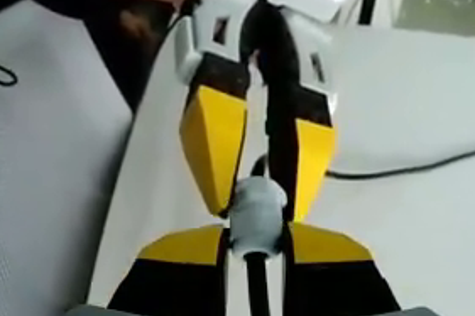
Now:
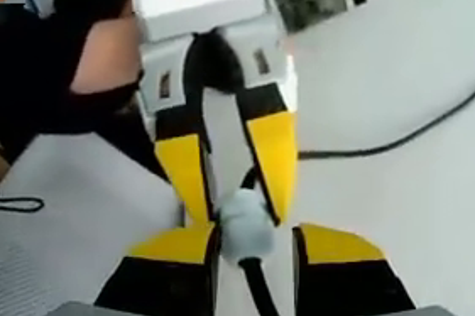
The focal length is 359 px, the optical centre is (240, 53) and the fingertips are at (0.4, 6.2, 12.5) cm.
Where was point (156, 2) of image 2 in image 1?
out of view
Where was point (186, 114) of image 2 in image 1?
[235, 72]
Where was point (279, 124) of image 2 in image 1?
[322, 137]
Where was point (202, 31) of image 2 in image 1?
[270, 0]
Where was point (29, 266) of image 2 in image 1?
out of view
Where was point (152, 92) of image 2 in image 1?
[207, 28]
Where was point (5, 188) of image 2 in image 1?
out of view
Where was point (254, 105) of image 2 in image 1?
[303, 105]
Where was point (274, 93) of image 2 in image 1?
[323, 105]
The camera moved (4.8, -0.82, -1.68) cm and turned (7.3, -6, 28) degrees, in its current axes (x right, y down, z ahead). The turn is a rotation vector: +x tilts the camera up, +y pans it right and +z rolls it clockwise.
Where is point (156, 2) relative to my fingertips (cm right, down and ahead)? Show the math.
Same point in image 1: out of view, so can't triangulate
Depth by eye ≈ 18.2 cm
Right of the camera ≈ -4.4 cm
Down from the camera ≈ -2.7 cm
Offset = (right, down, depth) − fingertips = (-4.4, -2.7, 18.2) − (0.4, 6.2, 12.5) = (-4.8, -8.9, 5.7) cm
Between the fingers? no
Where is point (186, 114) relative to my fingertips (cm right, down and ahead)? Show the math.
Same point in image 1: (235, 72)
Lens distortion: small
With the camera's turn undone = (235, 72) rotated by (-7.3, 6, -28) degrees = (292, 108)
Parallax in x = 292 − 186 = 106 px
Pixels from centre = 292 − 240 = 52 px
Depth = (focal length × move right − pixels from centre × move ahead) / parallax = (359 × 4.8 − 52 × (-1.68)) / 106 = (1723.2 − (-87.36)) / 106 = 1810.56 / 106 = 17.1 cm
Right of the camera = (x − centre x) × depth / focal length = (186 − 240) × 17.1 / 359 = -2.6 cm
Down from the camera = (y − centre y) × depth / focal length = (114 − 53) × 17.1 / 359 = 2.9 cm
Offset = (right, down, depth) − fingertips = (-2.6, 2.9, 17.1) − (0.4, 6.2, 12.5) = (-3.0, -3.3, 4.6) cm
Between the fingers? no
